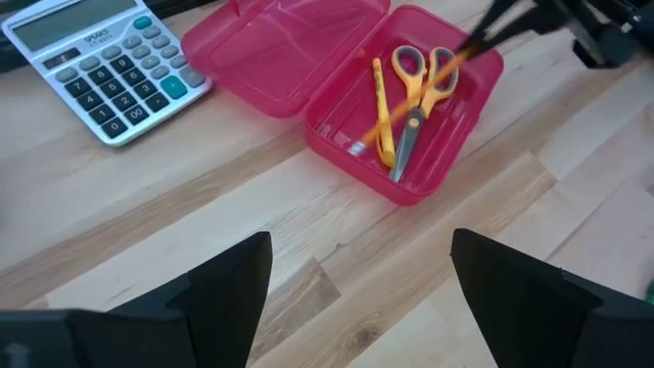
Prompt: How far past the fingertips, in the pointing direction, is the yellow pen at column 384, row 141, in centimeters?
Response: 22.1 cm

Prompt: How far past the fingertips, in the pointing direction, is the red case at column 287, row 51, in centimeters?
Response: 29.5 cm

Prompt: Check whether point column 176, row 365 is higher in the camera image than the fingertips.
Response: No

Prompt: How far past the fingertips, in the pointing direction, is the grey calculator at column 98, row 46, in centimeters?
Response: 24.1 cm

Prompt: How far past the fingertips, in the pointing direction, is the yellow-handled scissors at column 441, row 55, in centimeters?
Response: 31.1 cm

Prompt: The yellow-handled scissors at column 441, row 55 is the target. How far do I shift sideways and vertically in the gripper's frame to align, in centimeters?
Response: Right 11.7 cm / up 6.8 cm

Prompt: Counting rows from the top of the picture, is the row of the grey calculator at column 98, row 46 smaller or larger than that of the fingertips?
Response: Smaller

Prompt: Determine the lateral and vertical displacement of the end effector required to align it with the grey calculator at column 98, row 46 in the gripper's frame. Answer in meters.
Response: Left 0.232 m / up 0.075 m

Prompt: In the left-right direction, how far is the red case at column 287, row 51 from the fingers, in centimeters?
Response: Left 5.8 cm

